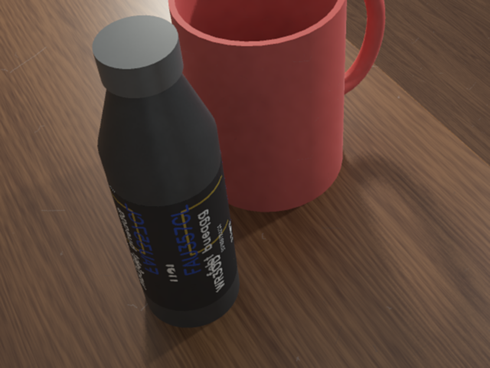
What's the z-distance of the spot at pixel (371, 34) from the camera?
=> In camera coordinates, the spot at pixel (371, 34) has a depth of 404 millimeters.
Is the bottle at (165, 173) at less than 500 millimeters from the camera? Write 1 for yes and 0 for no.
=> 1
If you measured from the camera, would the spot at pixel (206, 178) or the spot at pixel (232, 210) be closer?
=> Between the spot at pixel (206, 178) and the spot at pixel (232, 210), the one closer to the camera is the spot at pixel (206, 178).
Could you estimate how far the spot at pixel (170, 240) is from the camera?
=> Seen from the camera, the spot at pixel (170, 240) lies at a depth of 303 millimeters.
So how far away from us is the spot at pixel (249, 336) in this picture?
=> Measured from the camera, the spot at pixel (249, 336) is 348 millimeters away.
the spot at pixel (187, 14) vs the spot at pixel (79, 72), which is further away
=> For the spot at pixel (187, 14) versus the spot at pixel (79, 72), the deeper object is the spot at pixel (79, 72).
Determine the distance from the bottle at (165, 173) to the spot at pixel (79, 72).
=> In the real scene, the bottle at (165, 173) and the spot at pixel (79, 72) are separated by 239 millimeters, point to point.
